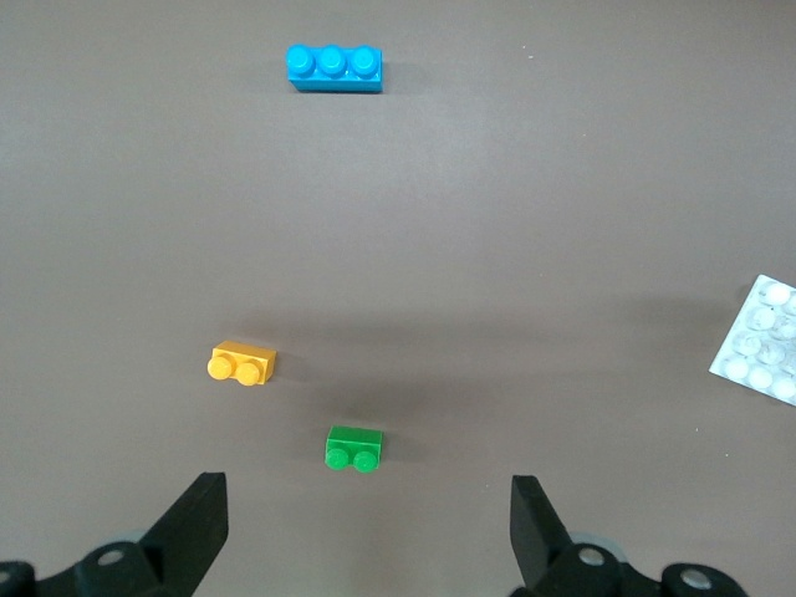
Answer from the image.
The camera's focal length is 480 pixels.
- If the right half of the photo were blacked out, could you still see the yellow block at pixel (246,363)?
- yes
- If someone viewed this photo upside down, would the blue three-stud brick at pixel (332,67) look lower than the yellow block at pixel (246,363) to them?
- yes
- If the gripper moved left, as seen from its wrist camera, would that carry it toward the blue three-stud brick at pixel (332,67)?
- yes
